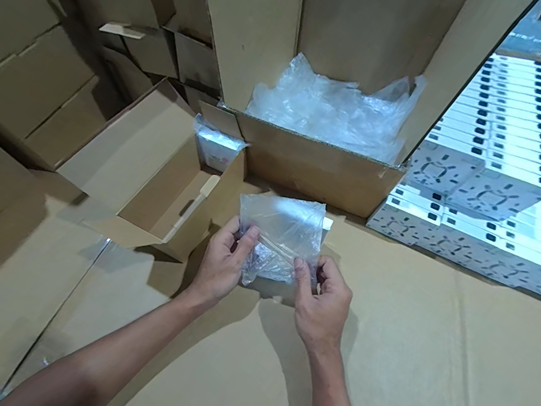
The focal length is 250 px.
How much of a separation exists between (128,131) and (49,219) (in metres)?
0.233

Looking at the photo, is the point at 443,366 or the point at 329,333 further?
the point at 443,366

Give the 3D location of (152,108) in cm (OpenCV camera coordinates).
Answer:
(-18.3, -14.7, 39.4)

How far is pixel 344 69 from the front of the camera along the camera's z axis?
565 millimetres

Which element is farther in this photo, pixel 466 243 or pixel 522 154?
pixel 466 243

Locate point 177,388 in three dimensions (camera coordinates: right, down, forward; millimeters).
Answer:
(-126, 251, 343)

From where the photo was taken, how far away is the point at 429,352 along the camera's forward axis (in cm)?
38.6

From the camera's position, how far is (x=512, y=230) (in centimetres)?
39.2

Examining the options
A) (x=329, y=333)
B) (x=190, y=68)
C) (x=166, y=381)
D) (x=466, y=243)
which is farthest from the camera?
(x=190, y=68)

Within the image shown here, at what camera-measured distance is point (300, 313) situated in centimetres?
31.6

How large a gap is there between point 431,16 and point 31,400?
77.9cm

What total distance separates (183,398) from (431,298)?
407 millimetres

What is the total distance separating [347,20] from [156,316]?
1.964 ft

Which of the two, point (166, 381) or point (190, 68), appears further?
point (190, 68)

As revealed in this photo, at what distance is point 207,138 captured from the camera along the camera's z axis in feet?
1.481

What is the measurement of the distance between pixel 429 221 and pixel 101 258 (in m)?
0.534

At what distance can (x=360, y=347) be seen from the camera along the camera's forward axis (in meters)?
0.380

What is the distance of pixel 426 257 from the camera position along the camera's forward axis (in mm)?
459

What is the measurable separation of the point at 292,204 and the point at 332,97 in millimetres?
296

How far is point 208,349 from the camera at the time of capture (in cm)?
36.9

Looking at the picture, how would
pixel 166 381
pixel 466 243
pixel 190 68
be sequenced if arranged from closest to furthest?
pixel 166 381 < pixel 466 243 < pixel 190 68

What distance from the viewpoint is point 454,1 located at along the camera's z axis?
417 mm

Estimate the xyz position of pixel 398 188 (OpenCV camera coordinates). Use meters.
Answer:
(0.212, -0.023, 0.419)
